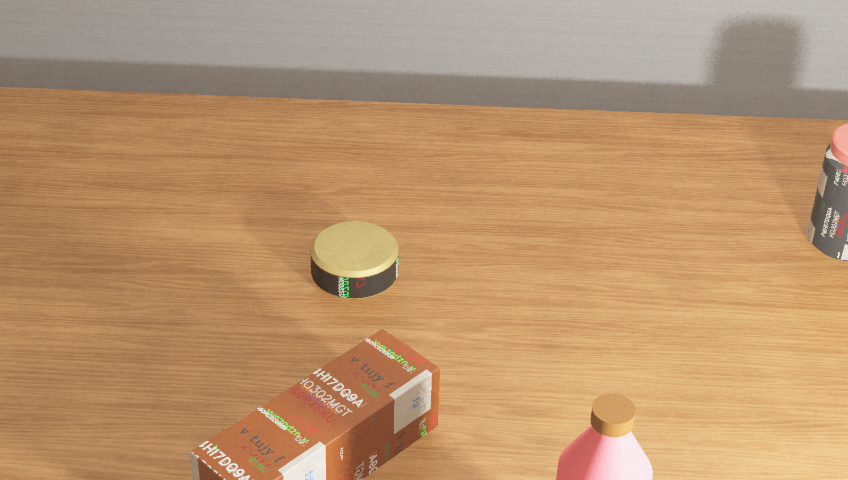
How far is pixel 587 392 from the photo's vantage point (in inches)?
52.28

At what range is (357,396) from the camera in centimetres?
121.8

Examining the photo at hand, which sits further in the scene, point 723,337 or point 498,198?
point 498,198

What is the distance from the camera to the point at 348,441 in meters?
1.196

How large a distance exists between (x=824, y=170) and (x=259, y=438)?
628 millimetres

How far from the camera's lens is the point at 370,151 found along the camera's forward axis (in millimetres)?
1613

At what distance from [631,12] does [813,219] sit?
0.386 metres

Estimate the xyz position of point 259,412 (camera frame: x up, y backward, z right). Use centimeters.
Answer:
(-13.9, -120.1, -13.3)

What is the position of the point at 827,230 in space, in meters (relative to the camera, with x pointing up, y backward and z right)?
(0.009, -1.467, 0.398)

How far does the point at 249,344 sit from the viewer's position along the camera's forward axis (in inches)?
53.83

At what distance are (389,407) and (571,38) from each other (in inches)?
27.50

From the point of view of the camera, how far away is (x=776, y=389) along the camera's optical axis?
4.384ft

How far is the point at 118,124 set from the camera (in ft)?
5.388

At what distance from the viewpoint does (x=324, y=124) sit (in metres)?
1.652

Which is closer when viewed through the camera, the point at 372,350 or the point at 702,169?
the point at 372,350

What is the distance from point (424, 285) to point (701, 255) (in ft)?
0.925

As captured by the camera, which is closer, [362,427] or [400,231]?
[362,427]

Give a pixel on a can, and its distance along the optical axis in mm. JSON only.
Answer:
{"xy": [354, 260], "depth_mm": 1411}
